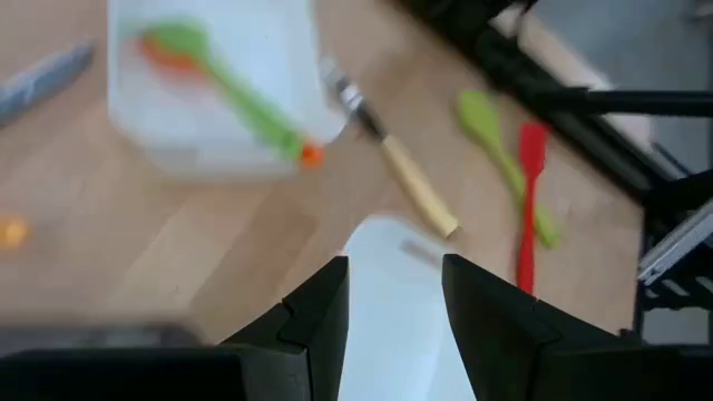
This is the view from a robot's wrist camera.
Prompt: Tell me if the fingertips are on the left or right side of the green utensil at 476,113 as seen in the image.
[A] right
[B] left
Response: B

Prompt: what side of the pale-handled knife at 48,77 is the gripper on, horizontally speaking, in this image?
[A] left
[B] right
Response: B

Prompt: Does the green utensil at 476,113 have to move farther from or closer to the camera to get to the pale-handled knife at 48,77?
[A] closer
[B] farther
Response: A

